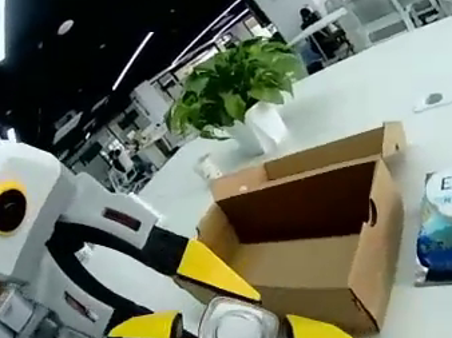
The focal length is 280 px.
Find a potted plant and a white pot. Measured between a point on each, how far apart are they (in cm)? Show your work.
Potted plant: at (236, 90), depth ≈ 67.8 cm
White pot: at (262, 132), depth ≈ 74.3 cm
Offset across the image ≈ 12.1 cm
Depth offset = 74.3 - 67.8 = 6.5 cm
Total distance = √(offset across the image² + depth offset²) = √(12.1² + 6.5²) = 13.7 cm
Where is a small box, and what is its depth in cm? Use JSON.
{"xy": [306, 223], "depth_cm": 38.6}
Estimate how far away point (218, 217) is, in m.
0.473
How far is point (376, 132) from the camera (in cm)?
40.4
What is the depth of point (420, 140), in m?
0.368
